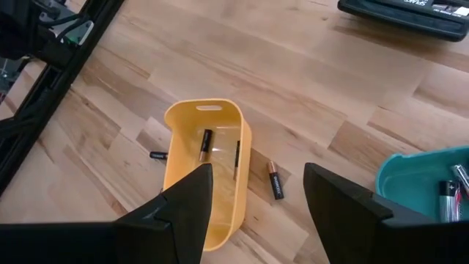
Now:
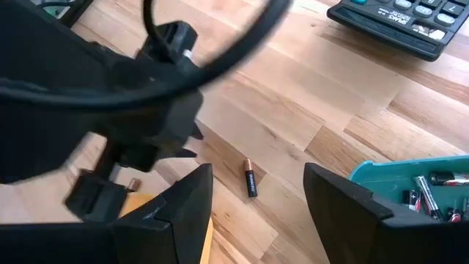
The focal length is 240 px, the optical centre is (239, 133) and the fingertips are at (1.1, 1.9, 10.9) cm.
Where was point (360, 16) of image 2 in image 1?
[373, 3]
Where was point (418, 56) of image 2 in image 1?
[441, 37]
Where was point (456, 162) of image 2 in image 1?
out of view
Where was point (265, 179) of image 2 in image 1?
[290, 180]
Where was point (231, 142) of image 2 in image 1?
[253, 146]
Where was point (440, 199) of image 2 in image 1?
out of view
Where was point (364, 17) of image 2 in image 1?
[377, 4]
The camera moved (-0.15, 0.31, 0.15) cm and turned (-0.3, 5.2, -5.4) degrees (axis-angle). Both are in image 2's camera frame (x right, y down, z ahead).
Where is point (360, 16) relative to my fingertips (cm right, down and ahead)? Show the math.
Same point in image 1: (373, 3)
Lens distortion: small
With the camera's turn undone = (373, 3) rotated by (0.3, -5.2, 5.4) degrees = (357, 19)
Shift in x = 357 - 360 = -3 px, too small to triangulate
Depth by eye ~ 26.1 cm
Right of the camera ~ 13.4 cm
Down from the camera ~ -12.9 cm
From the fingertips = (right, down, depth) - fingertips = (13.4, -12.9, 26.1) - (1.1, 1.9, 10.9) = (12.3, -14.8, 15.2) cm
Between the fingers? no
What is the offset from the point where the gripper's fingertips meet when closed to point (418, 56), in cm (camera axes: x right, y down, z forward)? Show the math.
Same point in image 1: (441, 37)
Lens distortion: small
With the camera's turn undone = (441, 37) rotated by (0.3, -5.2, 5.4) degrees = (414, 59)
Shift in x = 414 - 418 = -4 px, too small to triangulate
Depth by eye ~ 22.7 cm
Right of the camera ~ 17.2 cm
Down from the camera ~ -7.4 cm
From the fingertips = (right, down, depth) - fingertips = (17.2, -7.4, 22.7) - (1.1, 1.9, 10.9) = (16.1, -9.3, 11.8) cm
Between the fingers? no
